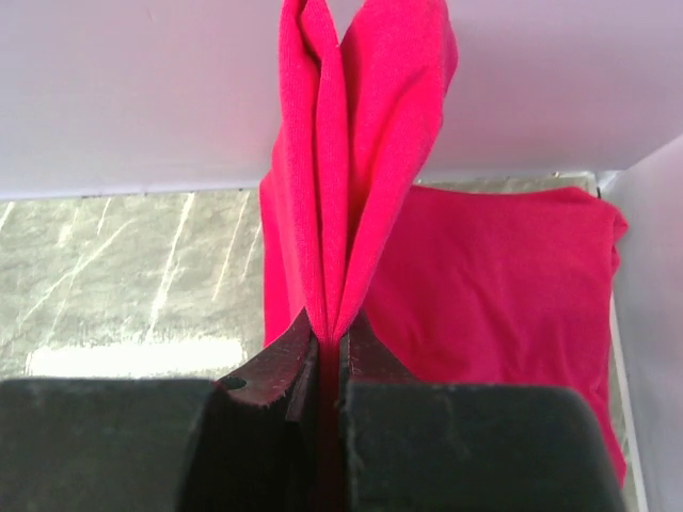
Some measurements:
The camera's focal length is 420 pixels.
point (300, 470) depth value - 2.7 inches
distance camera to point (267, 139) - 10.7 inches
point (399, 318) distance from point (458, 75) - 6.4 inches
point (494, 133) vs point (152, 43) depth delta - 3.9 inches
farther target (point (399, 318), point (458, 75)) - Point (399, 318)
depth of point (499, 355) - 11.9 inches
